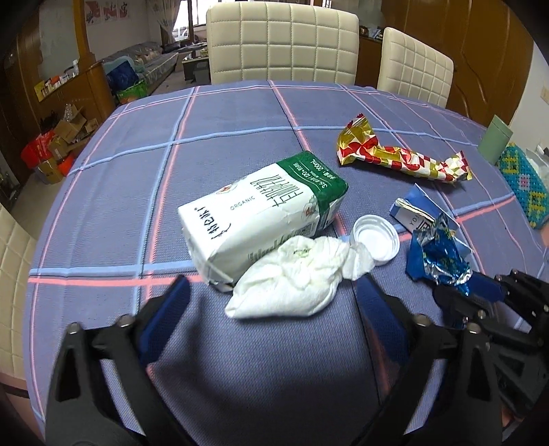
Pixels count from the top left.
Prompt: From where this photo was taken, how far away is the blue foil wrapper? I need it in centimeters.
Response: Around 11.8 centimeters.

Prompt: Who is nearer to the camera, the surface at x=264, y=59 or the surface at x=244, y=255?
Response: The surface at x=244, y=255.

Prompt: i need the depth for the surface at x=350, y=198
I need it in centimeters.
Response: Around 18.1 centimeters.

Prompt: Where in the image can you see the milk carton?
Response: x=261, y=208

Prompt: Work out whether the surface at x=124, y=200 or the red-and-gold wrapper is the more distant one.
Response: The red-and-gold wrapper.

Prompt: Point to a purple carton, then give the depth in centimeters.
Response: I don't see the purple carton anywhere in the frame.

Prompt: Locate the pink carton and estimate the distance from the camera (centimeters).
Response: The camera can't see the pink carton from here.

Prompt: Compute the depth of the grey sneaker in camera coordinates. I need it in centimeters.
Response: This photo doesn't show any grey sneaker.

